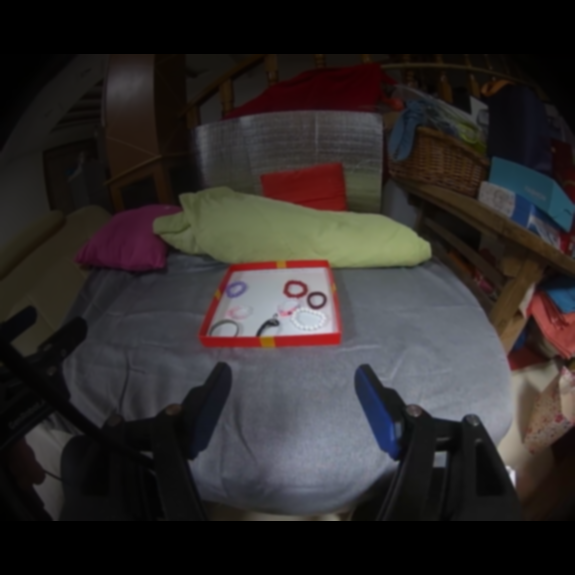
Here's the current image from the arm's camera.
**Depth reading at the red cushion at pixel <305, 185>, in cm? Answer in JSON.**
{"estimate_cm": 95.3}

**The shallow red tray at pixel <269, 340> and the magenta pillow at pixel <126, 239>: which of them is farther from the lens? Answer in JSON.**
{"estimate": "magenta pillow"}

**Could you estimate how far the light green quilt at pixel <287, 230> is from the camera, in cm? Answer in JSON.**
{"estimate_cm": 58.0}

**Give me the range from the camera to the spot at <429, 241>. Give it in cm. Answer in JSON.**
{"estimate_cm": 99.3}

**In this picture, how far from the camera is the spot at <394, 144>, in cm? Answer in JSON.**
{"estimate_cm": 53.1}

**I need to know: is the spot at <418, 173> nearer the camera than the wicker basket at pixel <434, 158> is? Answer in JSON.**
{"estimate": false}

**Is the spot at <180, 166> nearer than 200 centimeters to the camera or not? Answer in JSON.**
{"estimate": true}

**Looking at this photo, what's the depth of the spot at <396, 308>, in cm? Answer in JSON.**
{"estimate_cm": 45.5}

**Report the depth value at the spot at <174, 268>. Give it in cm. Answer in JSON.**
{"estimate_cm": 68.9}

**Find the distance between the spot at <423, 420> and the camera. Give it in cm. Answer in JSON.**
{"estimate_cm": 6.5}

